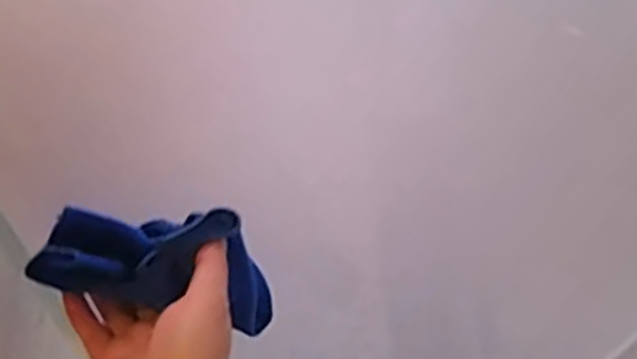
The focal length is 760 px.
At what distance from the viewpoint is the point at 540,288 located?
1379 millimetres

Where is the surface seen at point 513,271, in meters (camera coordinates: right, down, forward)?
(0.361, 0.170, 1.418)

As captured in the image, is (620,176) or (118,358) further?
(620,176)

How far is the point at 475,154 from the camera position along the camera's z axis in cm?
146.6

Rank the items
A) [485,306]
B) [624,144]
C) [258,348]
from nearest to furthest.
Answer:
1. [624,144]
2. [485,306]
3. [258,348]

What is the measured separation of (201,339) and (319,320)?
117.4 centimetres

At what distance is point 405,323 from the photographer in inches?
59.06

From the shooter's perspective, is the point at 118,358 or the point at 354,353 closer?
the point at 118,358

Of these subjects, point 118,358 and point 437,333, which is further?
point 437,333

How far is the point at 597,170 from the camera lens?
1.335 m

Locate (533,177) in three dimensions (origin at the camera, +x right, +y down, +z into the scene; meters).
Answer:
(0.396, -0.003, 1.413)

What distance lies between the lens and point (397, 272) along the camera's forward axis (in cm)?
152.8

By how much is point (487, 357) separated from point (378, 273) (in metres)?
0.272

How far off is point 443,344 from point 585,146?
1.482 ft

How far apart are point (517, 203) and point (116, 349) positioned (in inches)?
42.93

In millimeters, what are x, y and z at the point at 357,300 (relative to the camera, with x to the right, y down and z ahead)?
(78, 245, 1550)

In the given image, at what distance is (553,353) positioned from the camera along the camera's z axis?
1334 millimetres

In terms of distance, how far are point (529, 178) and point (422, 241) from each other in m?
0.243

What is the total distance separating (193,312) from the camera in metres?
0.424

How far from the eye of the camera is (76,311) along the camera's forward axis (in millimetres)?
475

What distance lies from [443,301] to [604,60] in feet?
1.744

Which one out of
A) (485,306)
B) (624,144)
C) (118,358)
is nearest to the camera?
(118,358)

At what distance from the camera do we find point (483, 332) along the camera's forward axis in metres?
1.420
